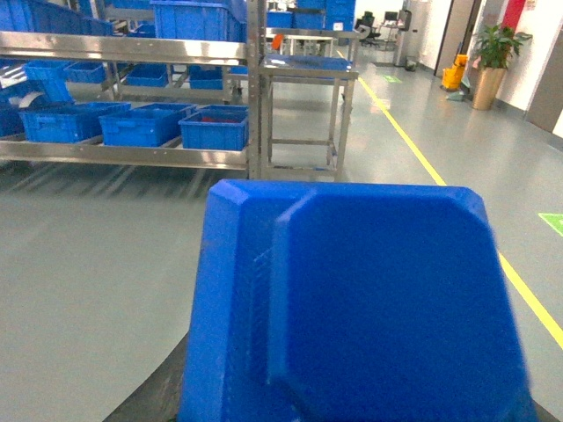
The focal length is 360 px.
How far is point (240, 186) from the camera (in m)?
0.07
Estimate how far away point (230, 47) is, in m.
1.68
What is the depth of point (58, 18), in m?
1.83
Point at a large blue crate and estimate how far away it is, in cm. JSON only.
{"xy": [209, 129], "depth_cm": 193.6}
